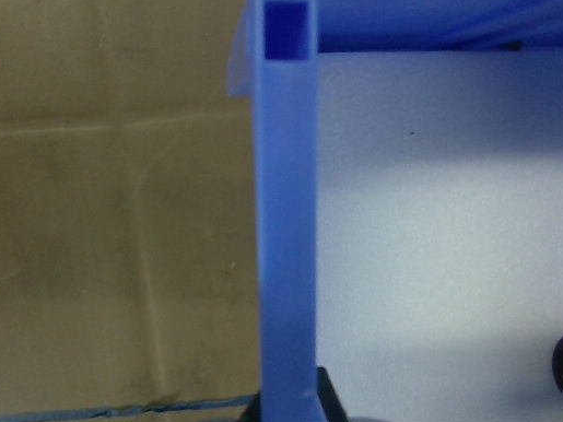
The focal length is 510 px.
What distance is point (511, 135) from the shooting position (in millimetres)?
231

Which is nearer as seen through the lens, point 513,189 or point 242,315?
point 513,189

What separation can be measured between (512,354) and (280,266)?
198 mm

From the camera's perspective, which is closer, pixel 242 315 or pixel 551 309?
pixel 551 309

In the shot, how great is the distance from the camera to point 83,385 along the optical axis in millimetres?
391

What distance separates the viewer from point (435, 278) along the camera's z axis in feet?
0.78

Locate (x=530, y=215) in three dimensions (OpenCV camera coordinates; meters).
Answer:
(0.114, 0.002, 0.237)

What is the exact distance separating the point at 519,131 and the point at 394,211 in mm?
66

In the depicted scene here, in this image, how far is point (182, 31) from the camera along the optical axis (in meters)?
0.33

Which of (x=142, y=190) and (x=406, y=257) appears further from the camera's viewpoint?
(x=142, y=190)

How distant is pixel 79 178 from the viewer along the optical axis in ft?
1.16

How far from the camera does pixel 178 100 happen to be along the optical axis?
34.4 centimetres

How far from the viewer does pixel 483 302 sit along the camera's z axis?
24.2cm

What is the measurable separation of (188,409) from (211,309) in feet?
0.29

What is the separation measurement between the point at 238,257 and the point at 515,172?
0.667ft

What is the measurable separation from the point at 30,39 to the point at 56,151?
0.245 ft

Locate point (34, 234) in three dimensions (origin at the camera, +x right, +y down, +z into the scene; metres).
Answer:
(-0.180, 0.017, 0.360)

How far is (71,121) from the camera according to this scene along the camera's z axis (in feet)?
1.12

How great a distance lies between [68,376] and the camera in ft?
1.28

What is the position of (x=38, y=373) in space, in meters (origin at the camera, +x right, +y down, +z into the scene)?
(-0.190, 0.127, 0.387)

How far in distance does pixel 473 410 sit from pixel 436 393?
0.075ft
